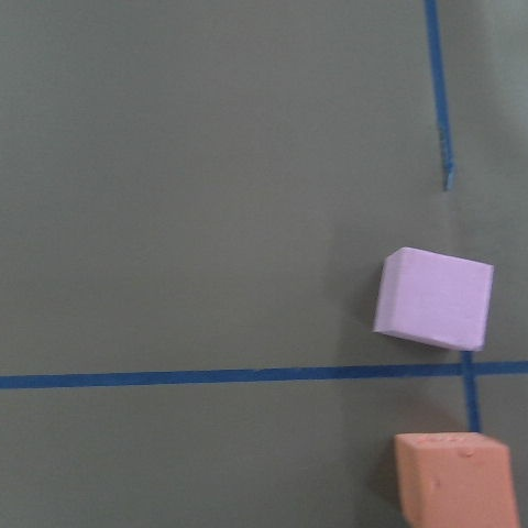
the orange block at column 457, row 479 depth estimate: 32.2 centimeters
estimated depth of the pink block at column 435, row 298: 34.9 centimeters
width (the pink block at column 435, row 298): 7.8 centimeters
the pink block at column 435, row 298 / the orange block at column 457, row 479 distance: 11.5 centimeters
